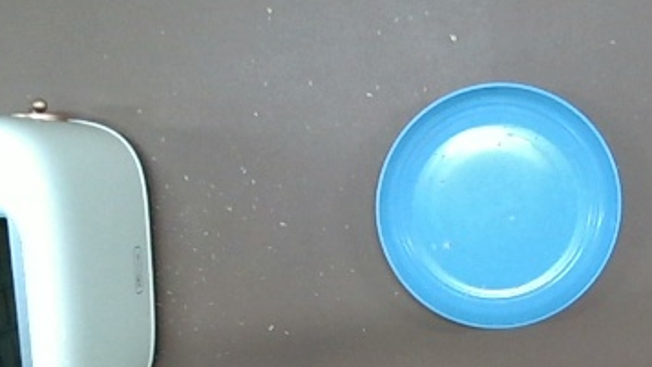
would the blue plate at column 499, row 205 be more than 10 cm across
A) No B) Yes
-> B
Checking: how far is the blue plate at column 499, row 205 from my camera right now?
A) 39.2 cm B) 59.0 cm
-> B
